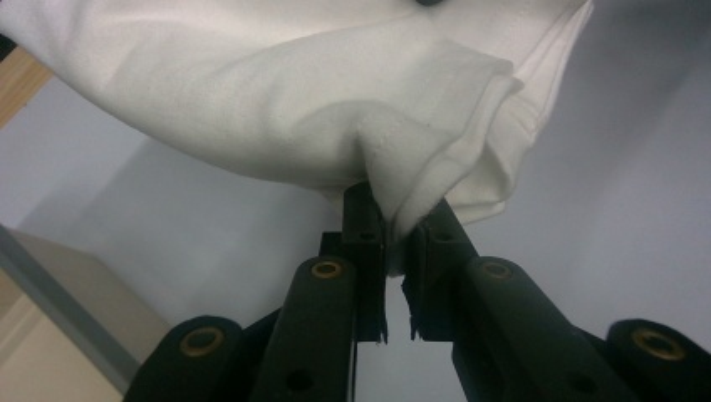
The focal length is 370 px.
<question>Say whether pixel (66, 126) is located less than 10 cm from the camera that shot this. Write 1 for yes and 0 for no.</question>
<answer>0</answer>
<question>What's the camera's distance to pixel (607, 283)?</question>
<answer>20.1 cm</answer>
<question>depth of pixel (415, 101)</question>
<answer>9.5 cm</answer>
